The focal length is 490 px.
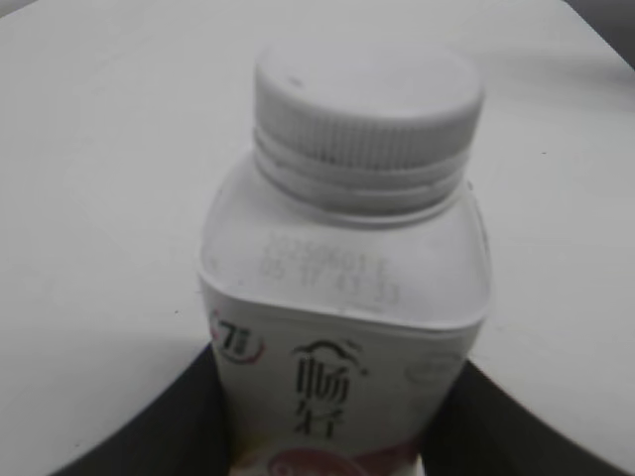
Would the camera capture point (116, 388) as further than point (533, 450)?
Yes

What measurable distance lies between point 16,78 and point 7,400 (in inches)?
9.92

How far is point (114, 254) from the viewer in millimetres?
213

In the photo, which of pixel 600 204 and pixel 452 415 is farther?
pixel 600 204

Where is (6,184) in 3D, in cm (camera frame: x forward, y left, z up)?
(24.8, 15.7, 1.9)

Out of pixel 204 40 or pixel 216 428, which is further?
pixel 204 40

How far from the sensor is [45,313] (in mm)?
190

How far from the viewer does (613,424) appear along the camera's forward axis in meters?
0.161

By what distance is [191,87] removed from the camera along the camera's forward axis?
33.1cm

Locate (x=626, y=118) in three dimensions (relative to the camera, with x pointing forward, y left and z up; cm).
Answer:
(33.0, -20.7, 6.9)

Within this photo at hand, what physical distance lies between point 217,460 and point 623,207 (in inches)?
9.77

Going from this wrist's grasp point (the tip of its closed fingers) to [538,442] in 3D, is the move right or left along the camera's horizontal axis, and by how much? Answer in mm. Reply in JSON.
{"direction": "right", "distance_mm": 30}

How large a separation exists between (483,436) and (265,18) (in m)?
0.422

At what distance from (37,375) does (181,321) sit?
0.050m

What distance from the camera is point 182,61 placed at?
0.360 metres

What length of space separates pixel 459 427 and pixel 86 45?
1.293ft

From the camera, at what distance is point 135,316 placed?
189 mm

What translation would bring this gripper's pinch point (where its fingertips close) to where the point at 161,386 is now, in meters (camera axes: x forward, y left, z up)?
(0.048, 0.056, -0.021)

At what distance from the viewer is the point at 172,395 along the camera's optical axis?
88 mm

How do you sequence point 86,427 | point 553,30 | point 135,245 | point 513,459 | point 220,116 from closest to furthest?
point 513,459
point 86,427
point 135,245
point 220,116
point 553,30

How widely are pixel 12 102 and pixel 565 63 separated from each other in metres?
0.402

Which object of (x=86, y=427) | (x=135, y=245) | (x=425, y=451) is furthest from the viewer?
(x=135, y=245)

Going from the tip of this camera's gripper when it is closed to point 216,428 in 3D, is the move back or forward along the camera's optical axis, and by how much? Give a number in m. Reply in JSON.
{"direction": "back", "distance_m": 0.029}

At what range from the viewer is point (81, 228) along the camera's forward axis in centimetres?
22.5

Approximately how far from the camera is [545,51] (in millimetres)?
413

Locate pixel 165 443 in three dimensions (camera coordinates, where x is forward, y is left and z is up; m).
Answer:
(0.073, 0.023, -0.033)

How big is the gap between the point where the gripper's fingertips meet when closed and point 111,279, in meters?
0.121
